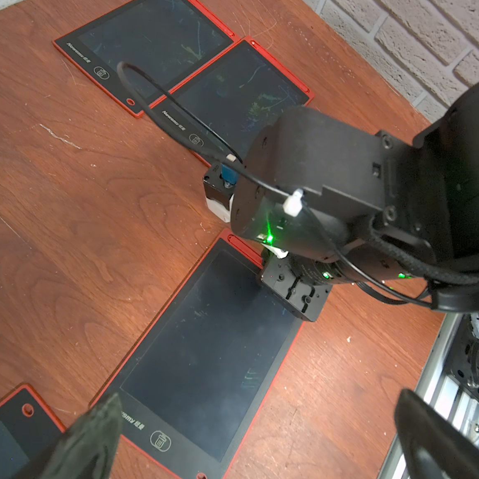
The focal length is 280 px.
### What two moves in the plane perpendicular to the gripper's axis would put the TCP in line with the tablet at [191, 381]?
left: 7.3 centimetres / down: 16.3 centimetres

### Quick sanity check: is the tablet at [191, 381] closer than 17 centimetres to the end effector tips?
nope

